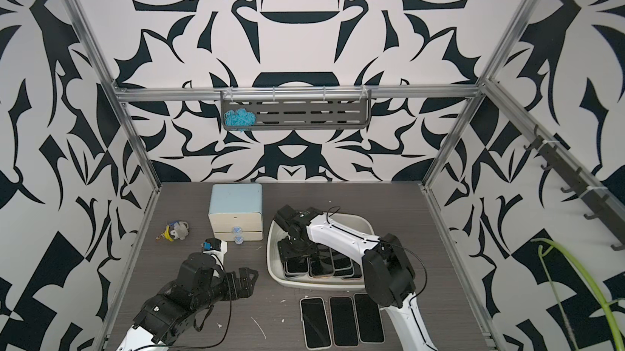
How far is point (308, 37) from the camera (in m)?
0.83
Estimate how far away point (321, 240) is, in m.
0.70
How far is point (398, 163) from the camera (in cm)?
118.8
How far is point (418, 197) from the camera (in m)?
1.21
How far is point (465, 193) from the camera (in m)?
1.03
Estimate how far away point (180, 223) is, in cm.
102.1
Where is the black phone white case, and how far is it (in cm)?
(343, 316), 86.2 cm
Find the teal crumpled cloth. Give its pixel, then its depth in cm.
(240, 117), 92.2 cm
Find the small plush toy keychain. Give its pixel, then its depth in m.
(177, 229), 1.014 m
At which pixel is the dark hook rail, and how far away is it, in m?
(600, 205), 0.554 m
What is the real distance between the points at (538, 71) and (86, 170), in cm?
126.3
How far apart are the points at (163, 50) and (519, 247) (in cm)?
116.2
